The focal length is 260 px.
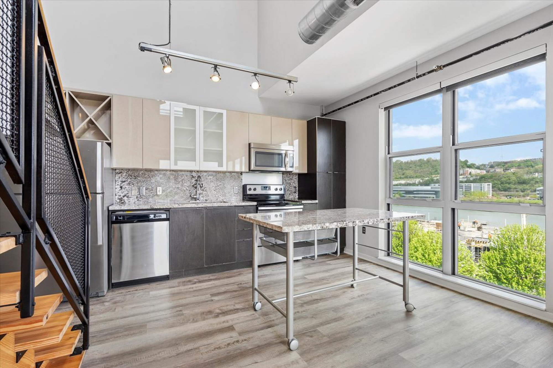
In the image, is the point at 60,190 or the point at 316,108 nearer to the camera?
the point at 60,190

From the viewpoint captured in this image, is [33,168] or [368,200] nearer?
[33,168]

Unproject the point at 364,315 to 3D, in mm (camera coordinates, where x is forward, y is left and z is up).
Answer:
(2295, -778, -1162)

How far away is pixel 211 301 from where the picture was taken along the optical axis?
8.46ft

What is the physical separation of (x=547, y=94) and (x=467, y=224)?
1415 millimetres

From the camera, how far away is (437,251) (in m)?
3.22

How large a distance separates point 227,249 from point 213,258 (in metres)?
0.22

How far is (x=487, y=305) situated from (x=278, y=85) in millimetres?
3586

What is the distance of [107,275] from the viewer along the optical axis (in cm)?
284

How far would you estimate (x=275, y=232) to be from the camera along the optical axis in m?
2.20

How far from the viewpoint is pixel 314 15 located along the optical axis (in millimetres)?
2242

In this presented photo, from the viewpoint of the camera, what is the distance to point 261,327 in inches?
83.4

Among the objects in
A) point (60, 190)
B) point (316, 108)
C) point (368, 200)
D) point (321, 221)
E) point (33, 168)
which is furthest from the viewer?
point (316, 108)

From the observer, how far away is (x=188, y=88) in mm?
3898

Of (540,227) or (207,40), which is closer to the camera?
(540,227)

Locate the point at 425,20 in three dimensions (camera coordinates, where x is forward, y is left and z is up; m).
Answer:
(2.37, -1.36, 1.50)

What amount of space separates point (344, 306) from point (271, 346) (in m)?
0.90

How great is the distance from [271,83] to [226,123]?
36.1 inches

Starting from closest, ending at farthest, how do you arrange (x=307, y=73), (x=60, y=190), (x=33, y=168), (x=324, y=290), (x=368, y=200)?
(x=33, y=168) → (x=60, y=190) → (x=324, y=290) → (x=307, y=73) → (x=368, y=200)

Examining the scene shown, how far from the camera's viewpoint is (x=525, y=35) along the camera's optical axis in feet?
7.59

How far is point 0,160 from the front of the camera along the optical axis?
2.52ft

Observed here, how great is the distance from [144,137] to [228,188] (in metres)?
1.40

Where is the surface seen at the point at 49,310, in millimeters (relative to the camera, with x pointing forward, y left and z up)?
(1162, 1013, -565)
